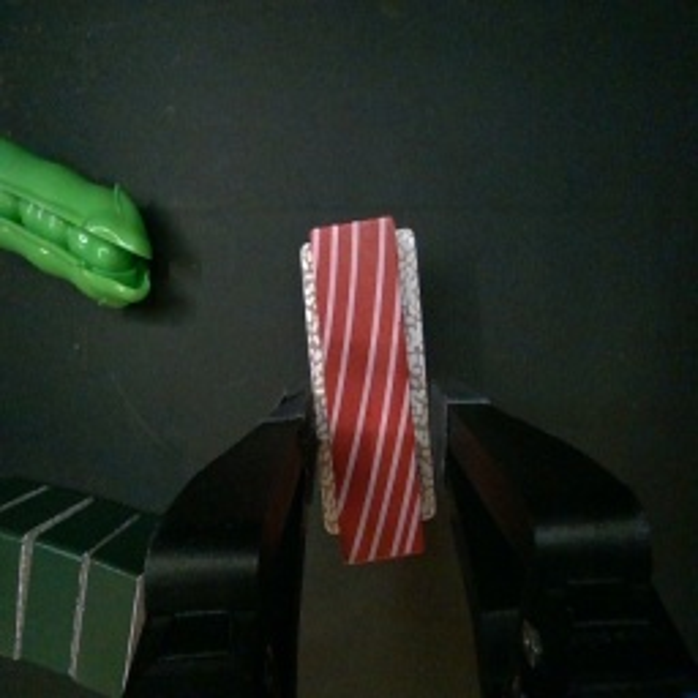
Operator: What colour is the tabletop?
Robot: Black
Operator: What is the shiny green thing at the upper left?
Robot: A toy pea pod
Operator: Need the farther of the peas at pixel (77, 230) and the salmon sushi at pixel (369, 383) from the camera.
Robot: The peas.
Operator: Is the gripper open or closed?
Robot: Partly open, around an object
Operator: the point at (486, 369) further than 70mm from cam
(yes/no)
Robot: Yes.
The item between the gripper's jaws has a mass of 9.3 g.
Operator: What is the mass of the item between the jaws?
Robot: Its mass is 9.3 g.
